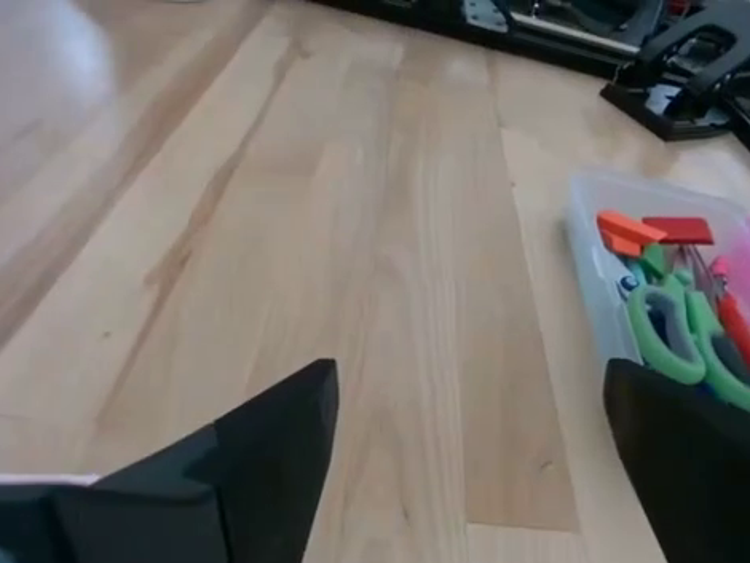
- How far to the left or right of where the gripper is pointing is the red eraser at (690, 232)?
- 17.4 cm to the right.
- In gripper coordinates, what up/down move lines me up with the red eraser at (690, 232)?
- 3.1 cm down.
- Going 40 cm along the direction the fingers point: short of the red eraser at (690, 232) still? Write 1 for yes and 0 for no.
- 0
